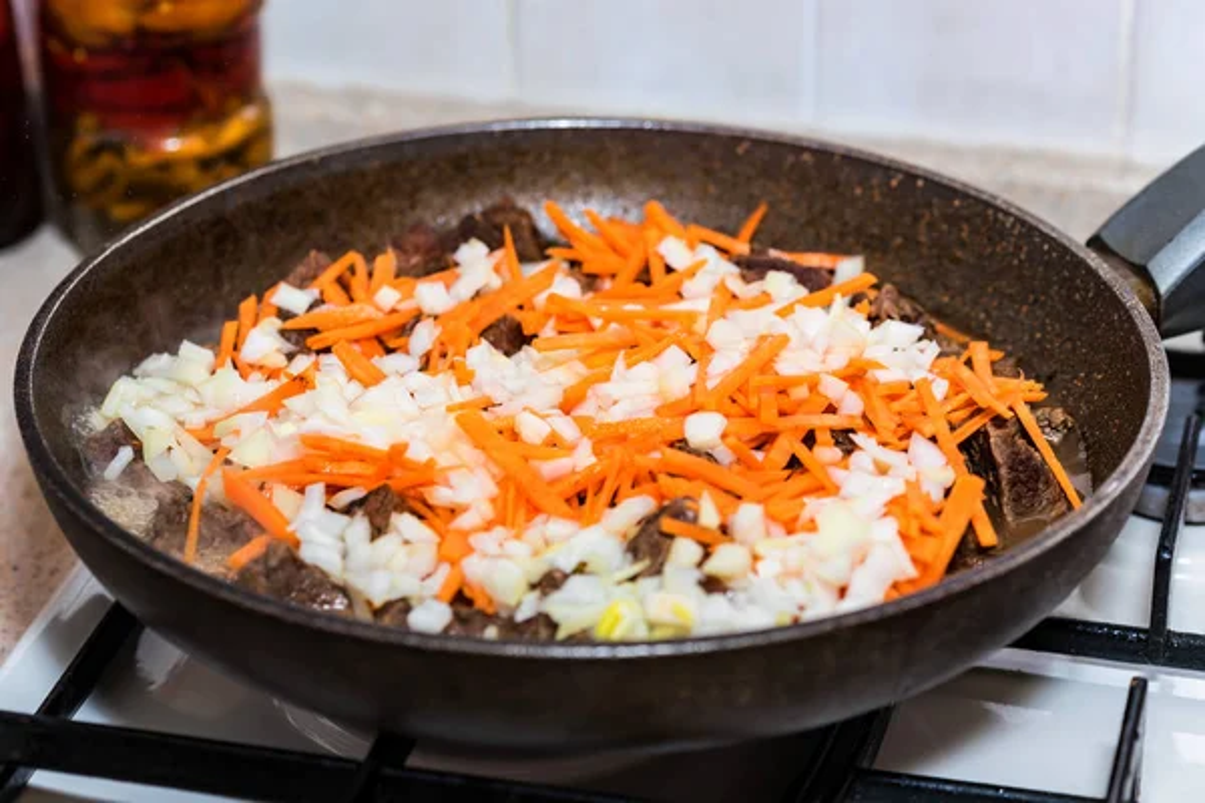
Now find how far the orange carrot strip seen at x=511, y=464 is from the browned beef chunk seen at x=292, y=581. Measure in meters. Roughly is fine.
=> 0.06
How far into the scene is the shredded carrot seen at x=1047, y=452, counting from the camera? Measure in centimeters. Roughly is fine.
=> 59
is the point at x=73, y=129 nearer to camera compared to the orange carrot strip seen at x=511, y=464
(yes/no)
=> No.
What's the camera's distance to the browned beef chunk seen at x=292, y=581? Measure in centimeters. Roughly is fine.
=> 54
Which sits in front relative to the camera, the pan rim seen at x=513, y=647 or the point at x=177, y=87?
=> pan rim seen at x=513, y=647
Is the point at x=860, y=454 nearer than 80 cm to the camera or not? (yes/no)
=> Yes.
